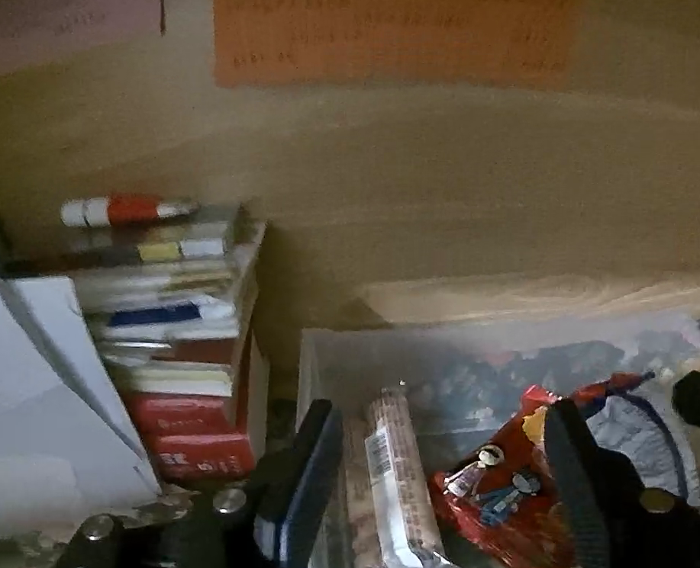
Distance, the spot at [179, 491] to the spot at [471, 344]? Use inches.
Approx. 7.6 in.
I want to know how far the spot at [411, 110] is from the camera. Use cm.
Approx. 25.4 cm.
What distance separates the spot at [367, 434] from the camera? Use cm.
Approx. 25.4 cm.
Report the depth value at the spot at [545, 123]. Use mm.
Approx. 259 mm.
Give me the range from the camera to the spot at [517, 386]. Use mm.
Approx. 310 mm.
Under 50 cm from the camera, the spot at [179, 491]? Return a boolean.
True
